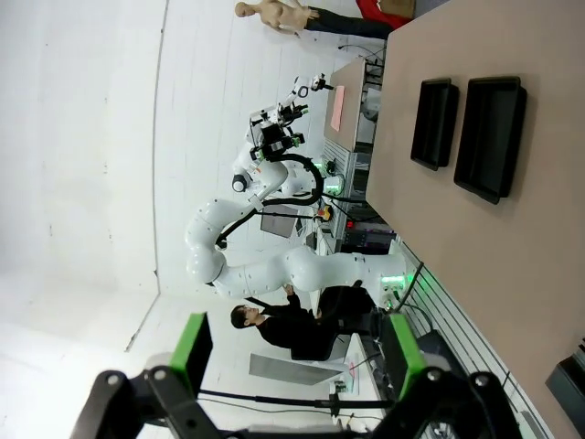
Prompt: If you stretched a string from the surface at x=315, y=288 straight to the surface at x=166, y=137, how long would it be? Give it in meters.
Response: 3.0

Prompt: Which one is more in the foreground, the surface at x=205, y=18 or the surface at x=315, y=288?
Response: surface at x=315, y=288

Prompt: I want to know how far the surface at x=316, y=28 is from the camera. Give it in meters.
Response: 2.8

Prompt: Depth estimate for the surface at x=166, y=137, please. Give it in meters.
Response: 3.3

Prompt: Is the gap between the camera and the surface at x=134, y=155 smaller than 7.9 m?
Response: Yes.

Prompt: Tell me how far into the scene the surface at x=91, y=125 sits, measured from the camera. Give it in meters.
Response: 3.1

